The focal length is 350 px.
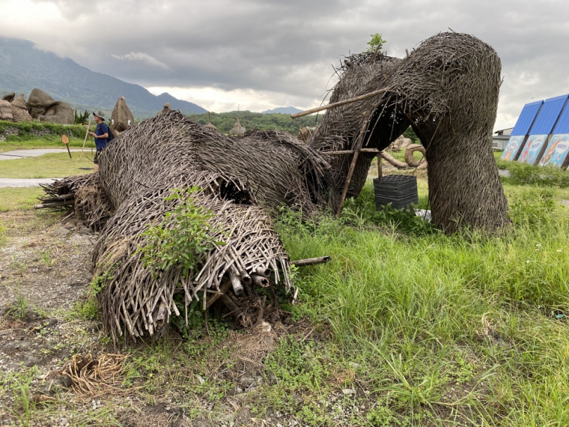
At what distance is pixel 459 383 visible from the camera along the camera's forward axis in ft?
8.57

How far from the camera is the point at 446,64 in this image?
5418 millimetres

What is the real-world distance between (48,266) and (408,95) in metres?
5.62

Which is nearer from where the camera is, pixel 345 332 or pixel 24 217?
pixel 345 332

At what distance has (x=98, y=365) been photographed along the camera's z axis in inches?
102

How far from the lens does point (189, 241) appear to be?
8.75ft

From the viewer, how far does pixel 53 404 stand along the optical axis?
87.7 inches

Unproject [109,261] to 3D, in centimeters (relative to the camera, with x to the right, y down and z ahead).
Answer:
(-149, 41, 300)

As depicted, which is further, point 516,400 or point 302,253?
point 302,253

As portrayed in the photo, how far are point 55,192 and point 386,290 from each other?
677 centimetres

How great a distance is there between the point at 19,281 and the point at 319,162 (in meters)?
4.79

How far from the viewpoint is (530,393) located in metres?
2.40

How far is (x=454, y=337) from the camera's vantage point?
3139mm

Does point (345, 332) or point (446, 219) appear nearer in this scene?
point (345, 332)

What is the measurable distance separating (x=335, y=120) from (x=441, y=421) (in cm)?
602

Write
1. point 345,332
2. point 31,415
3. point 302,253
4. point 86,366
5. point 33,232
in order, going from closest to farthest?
point 31,415 → point 86,366 → point 345,332 → point 302,253 → point 33,232

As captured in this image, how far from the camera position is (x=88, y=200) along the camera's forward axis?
250 inches

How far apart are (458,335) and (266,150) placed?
424cm

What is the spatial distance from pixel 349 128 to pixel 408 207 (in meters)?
1.98

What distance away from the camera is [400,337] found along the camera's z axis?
10.2ft

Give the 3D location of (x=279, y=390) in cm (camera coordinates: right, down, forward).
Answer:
(-4, 126, 251)

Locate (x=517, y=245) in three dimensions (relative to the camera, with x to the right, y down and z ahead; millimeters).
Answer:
(3193, 444, 4824)

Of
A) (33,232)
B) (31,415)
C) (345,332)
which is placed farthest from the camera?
(33,232)
